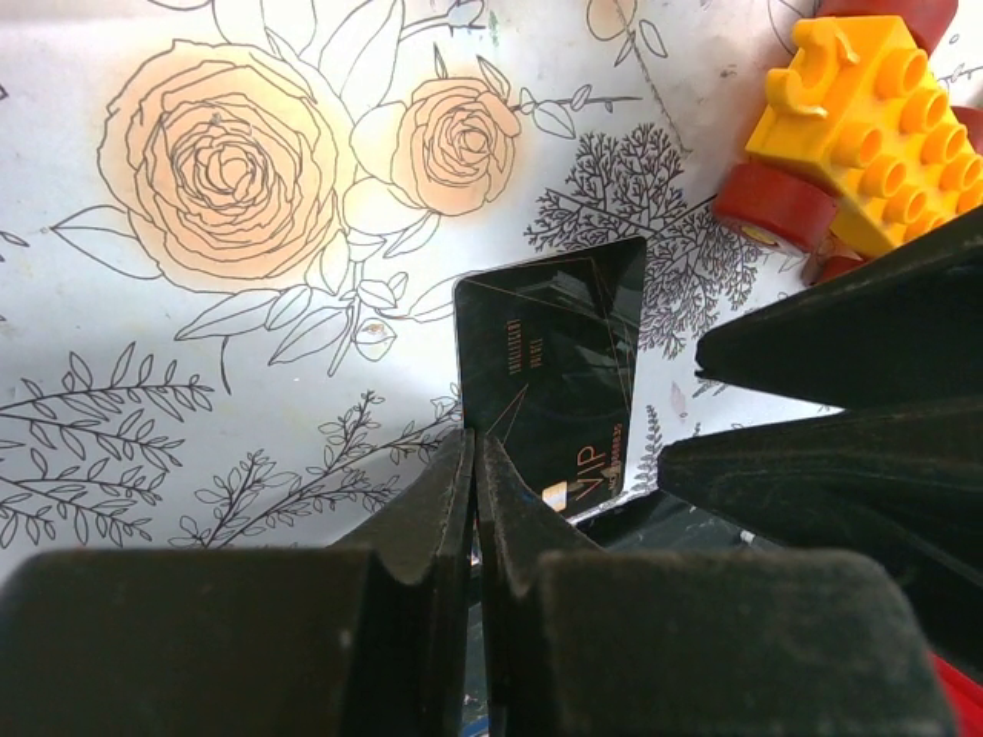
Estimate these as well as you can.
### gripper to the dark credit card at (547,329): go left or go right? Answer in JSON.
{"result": "right"}

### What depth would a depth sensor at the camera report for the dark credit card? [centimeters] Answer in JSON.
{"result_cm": 14.8}

